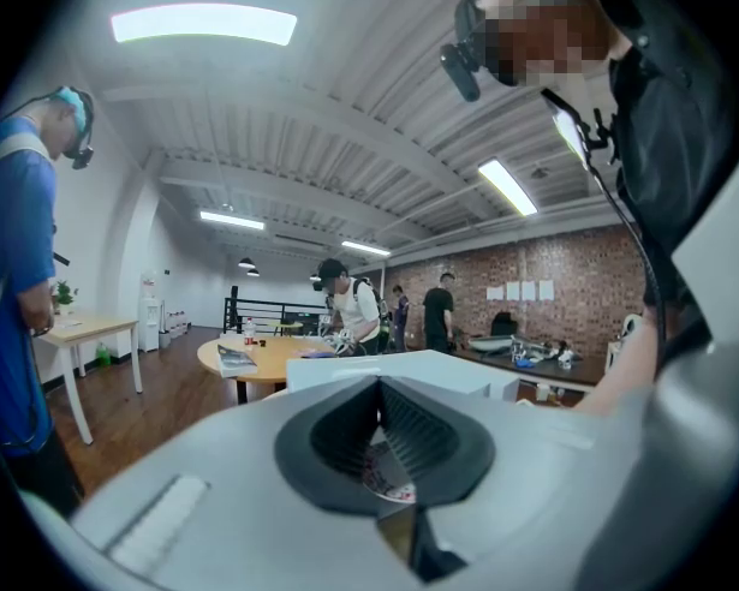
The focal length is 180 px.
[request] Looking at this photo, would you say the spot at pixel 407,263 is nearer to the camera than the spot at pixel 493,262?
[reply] no
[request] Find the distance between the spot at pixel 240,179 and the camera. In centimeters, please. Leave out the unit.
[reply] 206
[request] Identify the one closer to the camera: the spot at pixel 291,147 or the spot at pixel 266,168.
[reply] spot at pixel 291,147
